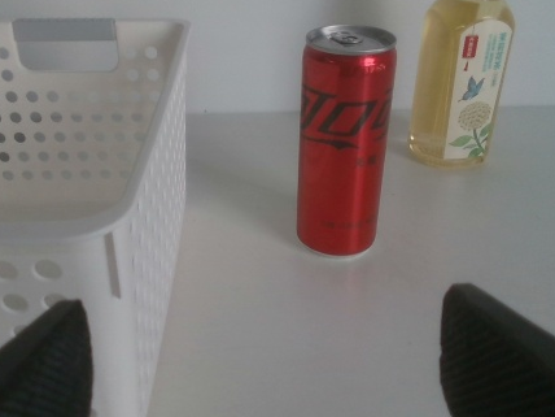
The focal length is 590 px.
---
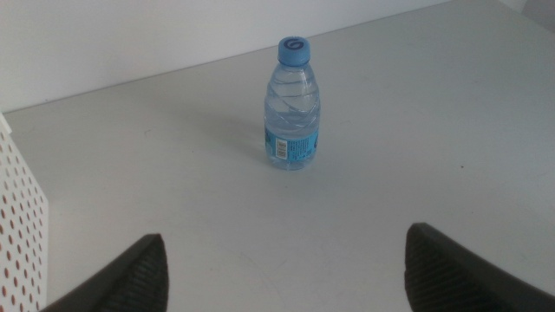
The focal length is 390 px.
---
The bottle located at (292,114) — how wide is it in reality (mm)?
Approx. 62 millimetres
